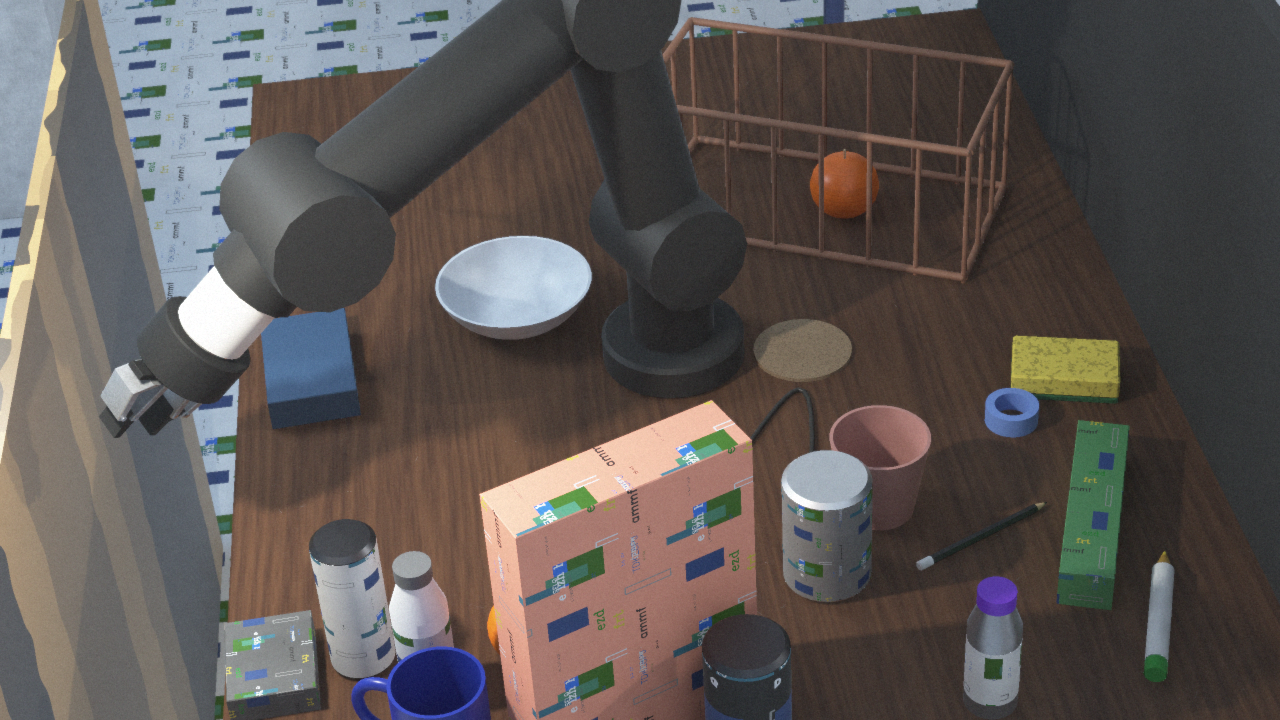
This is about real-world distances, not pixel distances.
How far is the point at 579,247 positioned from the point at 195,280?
1.407m

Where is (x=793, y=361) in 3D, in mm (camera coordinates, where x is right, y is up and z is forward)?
(146, -1, 2080)

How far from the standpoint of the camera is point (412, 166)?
5.670 ft

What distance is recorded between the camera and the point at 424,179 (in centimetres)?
174.4

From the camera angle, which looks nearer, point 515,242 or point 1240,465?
point 1240,465

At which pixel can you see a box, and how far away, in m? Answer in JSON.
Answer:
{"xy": [622, 570], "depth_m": 1.586}

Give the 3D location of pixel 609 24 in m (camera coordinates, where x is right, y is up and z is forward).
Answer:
(-0.025, 0.273, 1.785)

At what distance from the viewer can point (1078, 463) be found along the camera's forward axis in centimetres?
189.1

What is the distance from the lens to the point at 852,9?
4092 millimetres

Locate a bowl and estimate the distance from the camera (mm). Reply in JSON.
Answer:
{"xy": [513, 286], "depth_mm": 2198}

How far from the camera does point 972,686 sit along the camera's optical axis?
170.1 centimetres

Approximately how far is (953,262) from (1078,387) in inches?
9.72

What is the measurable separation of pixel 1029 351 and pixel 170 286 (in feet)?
6.028

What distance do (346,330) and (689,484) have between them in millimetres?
634

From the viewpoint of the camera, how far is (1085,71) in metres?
2.188

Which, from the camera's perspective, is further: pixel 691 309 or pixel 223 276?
pixel 691 309

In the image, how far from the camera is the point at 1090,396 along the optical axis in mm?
2011

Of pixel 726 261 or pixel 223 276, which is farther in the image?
pixel 726 261

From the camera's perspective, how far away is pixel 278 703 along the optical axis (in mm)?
1746
